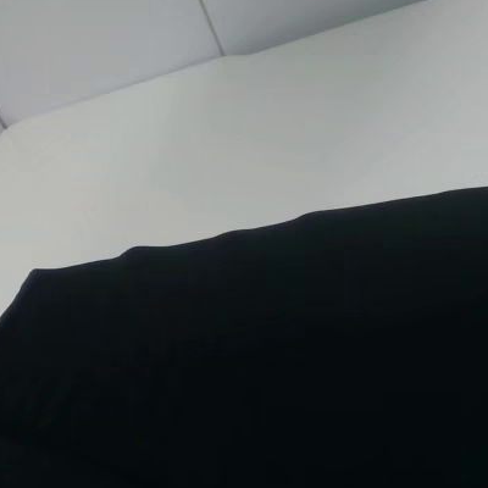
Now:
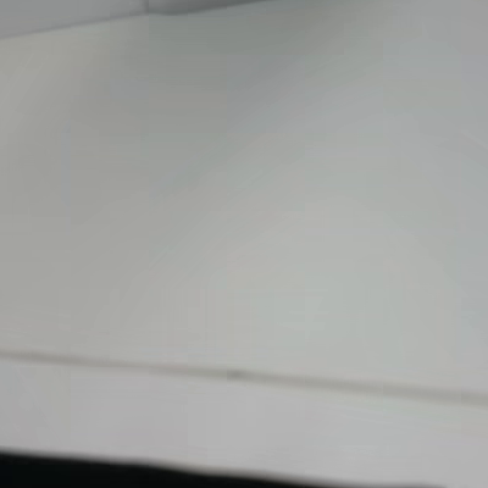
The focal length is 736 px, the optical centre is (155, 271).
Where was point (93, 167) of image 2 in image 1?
[194, 218]
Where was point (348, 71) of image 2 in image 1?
[446, 85]
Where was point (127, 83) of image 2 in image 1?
[214, 128]
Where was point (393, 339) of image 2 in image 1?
out of view
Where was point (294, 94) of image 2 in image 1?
[392, 117]
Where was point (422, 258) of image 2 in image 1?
out of view
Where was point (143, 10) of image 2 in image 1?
[218, 53]
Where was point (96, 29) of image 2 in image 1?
[174, 79]
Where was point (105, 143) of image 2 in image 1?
[202, 192]
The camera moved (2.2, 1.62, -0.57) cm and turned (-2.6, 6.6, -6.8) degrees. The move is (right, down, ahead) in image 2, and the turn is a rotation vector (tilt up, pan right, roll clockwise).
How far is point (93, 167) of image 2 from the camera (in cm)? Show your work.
Same point in image 1: (194, 218)
Lens distortion: small
Corrected for the turn = (194, 218) rotated by (2.6, -6.6, 6.8) degrees = (117, 184)
Disparity in x = 117 - 93 = 24 px
Pixels from centre = 117 - 155 = -38 px
Depth = (focal length × move right - pixels from centre × move ahead) / disparity = (736 × 2.2 - (-38) × (-0.57)) / 24 = (1619.2 - 21.66) / 24 = 1597.54 / 24 = 66.6 cm
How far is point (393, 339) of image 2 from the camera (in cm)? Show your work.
Same point in image 1: out of view, so can't triangulate
Depth ≈ 39.3 cm
